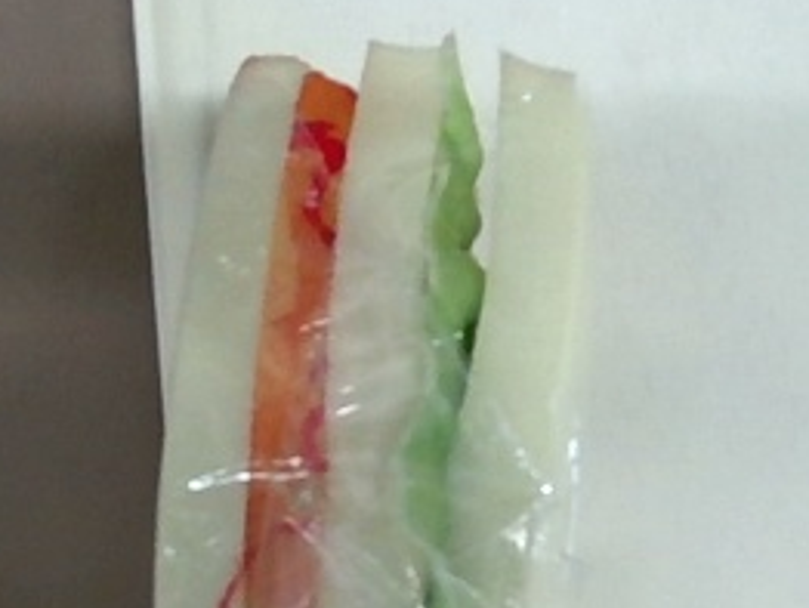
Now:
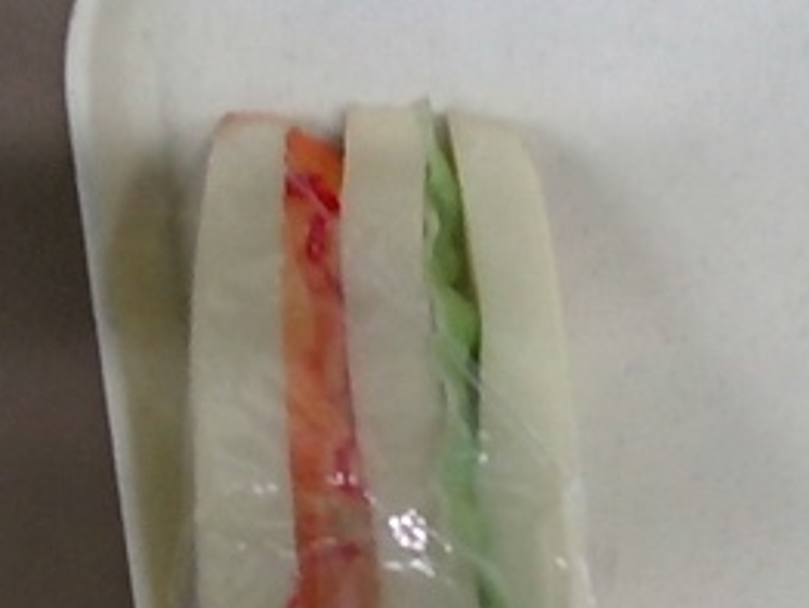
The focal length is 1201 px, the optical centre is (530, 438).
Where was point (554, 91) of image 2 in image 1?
[527, 12]
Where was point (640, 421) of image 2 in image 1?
[589, 290]
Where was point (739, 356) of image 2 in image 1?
[671, 239]
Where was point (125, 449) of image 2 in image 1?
[163, 297]
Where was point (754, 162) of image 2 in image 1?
[688, 77]
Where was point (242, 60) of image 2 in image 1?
out of view
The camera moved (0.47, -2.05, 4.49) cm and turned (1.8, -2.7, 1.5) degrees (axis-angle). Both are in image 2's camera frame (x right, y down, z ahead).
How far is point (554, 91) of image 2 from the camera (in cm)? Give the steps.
Same point in image 1: (527, 12)
Lens distortion: small
With the camera's turn undone = (527, 12) rotated by (-1.8, 2.7, -1.5) degrees = (573, 53)
Shift in y = 53 − 91 = -38 px
Pixels from centre = 53 − 438 = -385 px
Depth = (focal length × move down − pixels from centre × move ahead) / shift = (1201 × (-2.05) − (-385) × 4.49) / (-38) = (-2462.05 − (-1728.65)) / (-38) = -733.4 / (-38) = 19.3 cm
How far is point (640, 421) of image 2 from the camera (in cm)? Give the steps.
Same point in image 1: (589, 290)
Lens distortion: small
With the camera's turn undone = (589, 290) rotated by (-1.8, 2.7, -1.5) degrees = (642, 326)
Shift in y = 326 − 421 = -95 px
Pixels from centre = 326 − 438 = -112 px
Depth = (focal length × move down − pixels from centre × move ahead) / shift = (1201 × (-2.05) − (-112) × 4.49) / (-95) = (-2462.05 − (-502.88)) / (-95) = -1959.17 / (-95) = 20.6 cm
